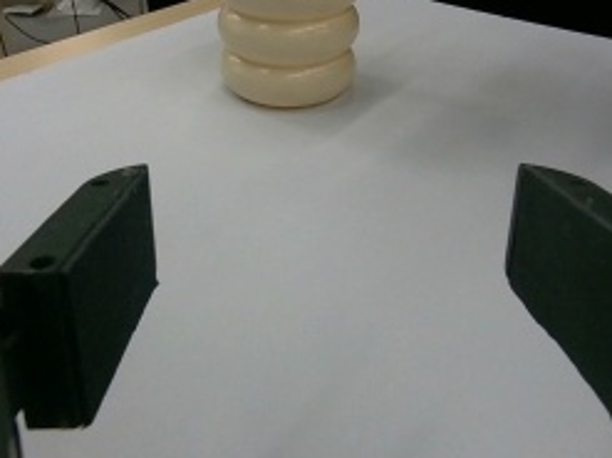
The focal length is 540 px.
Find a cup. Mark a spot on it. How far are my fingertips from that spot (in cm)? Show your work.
Where the fingertips would meet: pixel (335, 196), depth: about 11.4 cm
Cup: pixel (288, 18), depth: about 35.4 cm
Forward = object depth - fingertip depth = 35.4 - 11.4 = 24.0 cm
Right of the fingertips: about -1.0 cm
Down from the fingertips: about -10.2 cm
Distance = sqrt(forward^2 + right^2 + down^2) = sqrt(24.0^2 + (-1.0)^2 + (-10.2)^2) = 26.1 cm
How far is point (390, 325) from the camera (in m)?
0.23
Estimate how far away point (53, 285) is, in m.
0.07
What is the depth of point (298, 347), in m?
0.22
